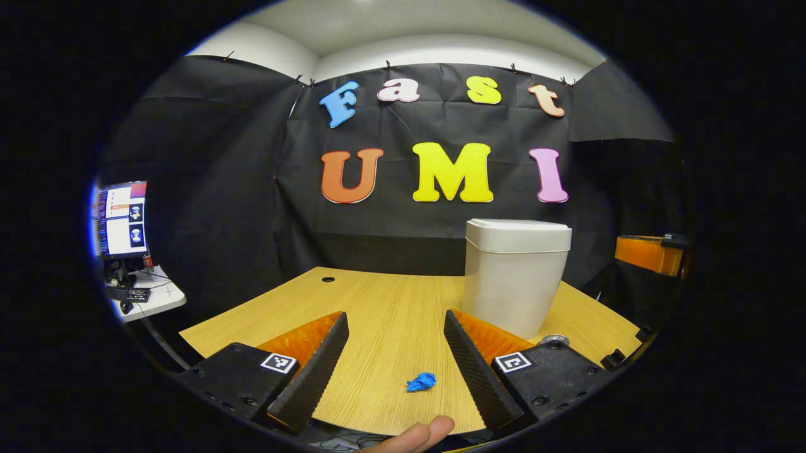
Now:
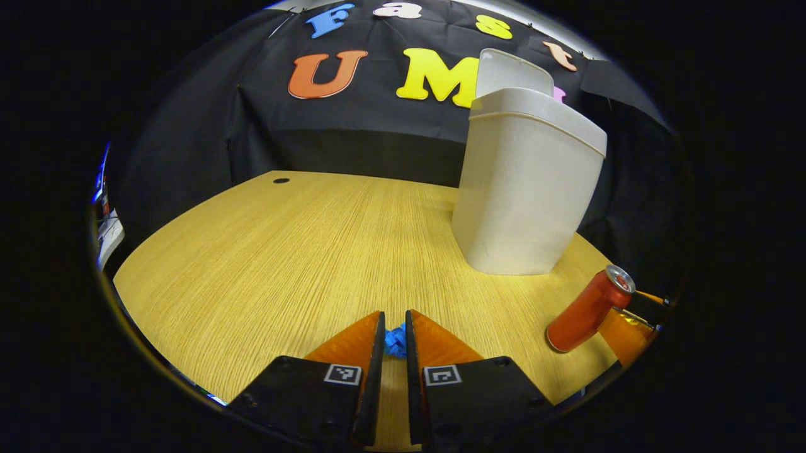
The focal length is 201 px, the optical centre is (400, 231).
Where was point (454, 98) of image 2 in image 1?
[462, 195]
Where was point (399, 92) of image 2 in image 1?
[415, 196]
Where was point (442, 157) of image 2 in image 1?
[457, 253]
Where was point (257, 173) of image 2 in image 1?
[305, 268]
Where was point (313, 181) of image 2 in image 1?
[354, 279]
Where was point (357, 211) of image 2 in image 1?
[392, 309]
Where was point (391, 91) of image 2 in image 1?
[408, 195]
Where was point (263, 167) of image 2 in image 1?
[309, 263]
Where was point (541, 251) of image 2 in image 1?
[519, 330]
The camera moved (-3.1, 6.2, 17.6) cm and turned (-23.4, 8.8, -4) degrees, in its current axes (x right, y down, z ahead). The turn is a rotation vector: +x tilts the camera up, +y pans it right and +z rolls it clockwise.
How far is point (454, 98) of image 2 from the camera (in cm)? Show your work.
In image 1: (462, 195)
Lens distortion: too large to triangulate
Depth by eye ≈ 58.1 cm
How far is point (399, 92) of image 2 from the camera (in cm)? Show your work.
In image 1: (415, 196)
Lens distortion: too large to triangulate
Depth by eye ≈ 56.3 cm
